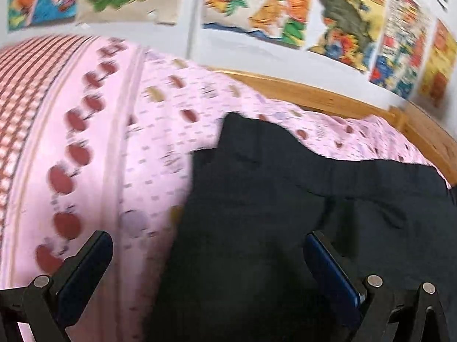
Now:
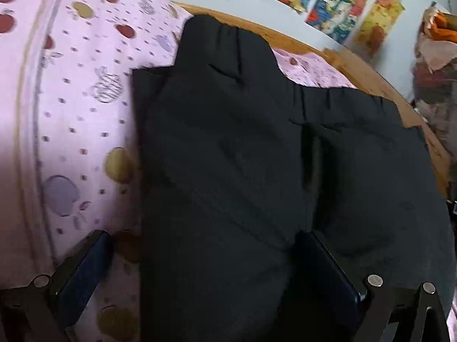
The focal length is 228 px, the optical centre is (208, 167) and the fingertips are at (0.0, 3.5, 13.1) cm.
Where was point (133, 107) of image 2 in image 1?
[191, 179]
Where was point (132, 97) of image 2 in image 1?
[190, 172]
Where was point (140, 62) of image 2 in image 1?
[199, 144]
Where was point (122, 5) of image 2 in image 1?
[188, 90]
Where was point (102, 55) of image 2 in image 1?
[171, 134]
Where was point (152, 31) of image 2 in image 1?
[212, 115]
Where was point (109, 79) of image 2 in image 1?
[174, 155]
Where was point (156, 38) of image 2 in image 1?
[215, 121]
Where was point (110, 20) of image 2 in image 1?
[177, 105]
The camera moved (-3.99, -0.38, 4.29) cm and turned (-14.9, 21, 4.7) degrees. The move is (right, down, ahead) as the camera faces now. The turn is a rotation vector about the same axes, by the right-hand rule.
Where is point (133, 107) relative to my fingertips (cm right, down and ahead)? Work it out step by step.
Match in image 1: (191, 179)
Lens distortion: too large to triangulate
Estimated depth: about 12.2 cm
Right of the camera: about -4.3 cm
Down from the camera: about -3.4 cm
Offset = (right, down, depth) - fingertips = (-4.3, -3.4, 12.2) - (0.0, 3.5, 13.1) = (-4.3, -6.9, -0.9) cm
Between the fingers? no
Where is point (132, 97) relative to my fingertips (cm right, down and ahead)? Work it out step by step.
Match in image 1: (190, 172)
Lens distortion: too large to triangulate
Estimated depth: about 12.4 cm
Right of the camera: about -4.5 cm
Down from the camera: about -4.1 cm
Offset = (right, down, depth) - fingertips = (-4.5, -4.1, 12.4) - (0.0, 3.5, 13.1) = (-4.5, -7.6, -0.7) cm
Between the fingers? no
